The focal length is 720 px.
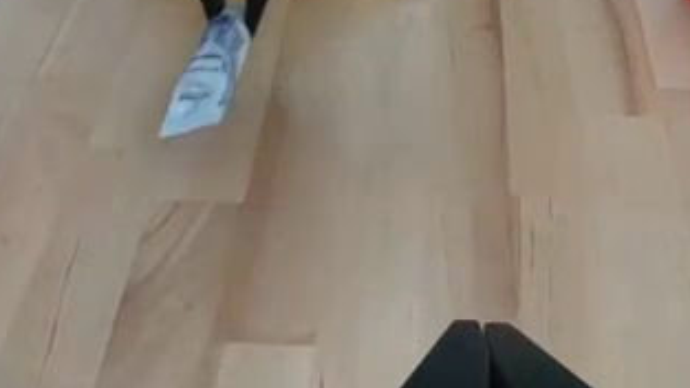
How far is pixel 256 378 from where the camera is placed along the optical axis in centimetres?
31.3

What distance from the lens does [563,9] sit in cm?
46.6

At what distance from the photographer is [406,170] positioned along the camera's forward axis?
0.385m

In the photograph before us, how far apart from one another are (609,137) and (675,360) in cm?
13.9

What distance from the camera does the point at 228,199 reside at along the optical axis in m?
0.377

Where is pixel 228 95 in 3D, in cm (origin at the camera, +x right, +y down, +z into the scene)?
(-5.8, -4.9, 37.5)

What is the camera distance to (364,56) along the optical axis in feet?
1.458

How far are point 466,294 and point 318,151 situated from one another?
0.387 ft

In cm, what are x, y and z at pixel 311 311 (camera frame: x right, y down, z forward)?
(-1.4, 5.5, 33.3)

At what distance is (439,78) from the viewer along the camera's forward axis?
1.408 ft

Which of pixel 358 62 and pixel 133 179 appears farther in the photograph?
pixel 358 62

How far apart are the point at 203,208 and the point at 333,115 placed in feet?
0.301

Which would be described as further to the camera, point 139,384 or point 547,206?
point 547,206

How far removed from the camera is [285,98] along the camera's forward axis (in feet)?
1.388

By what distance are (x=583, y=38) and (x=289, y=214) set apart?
225 mm

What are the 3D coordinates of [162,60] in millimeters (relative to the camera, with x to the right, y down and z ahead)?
(-108, -80, 448)

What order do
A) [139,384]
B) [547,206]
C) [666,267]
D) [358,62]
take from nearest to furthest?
1. [139,384]
2. [666,267]
3. [547,206]
4. [358,62]

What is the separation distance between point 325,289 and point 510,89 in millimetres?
173

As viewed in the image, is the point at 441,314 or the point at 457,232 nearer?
the point at 441,314

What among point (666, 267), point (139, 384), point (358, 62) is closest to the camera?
point (139, 384)

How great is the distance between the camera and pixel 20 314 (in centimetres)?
34.1

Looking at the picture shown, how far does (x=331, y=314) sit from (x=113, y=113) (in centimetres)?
18.3

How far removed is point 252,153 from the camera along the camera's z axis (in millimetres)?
398
